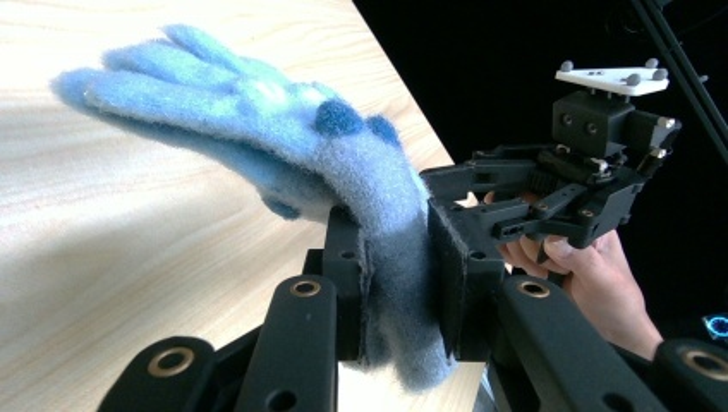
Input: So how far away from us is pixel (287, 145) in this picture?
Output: Around 9.4 centimetres
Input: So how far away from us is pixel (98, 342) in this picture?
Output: Around 14.7 centimetres
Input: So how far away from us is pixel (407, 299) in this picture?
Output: Around 9.0 centimetres
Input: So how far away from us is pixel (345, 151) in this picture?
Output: Around 9.5 centimetres
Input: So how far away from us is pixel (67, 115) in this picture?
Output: Around 17.4 centimetres
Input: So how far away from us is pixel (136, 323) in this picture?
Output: Around 15.9 centimetres
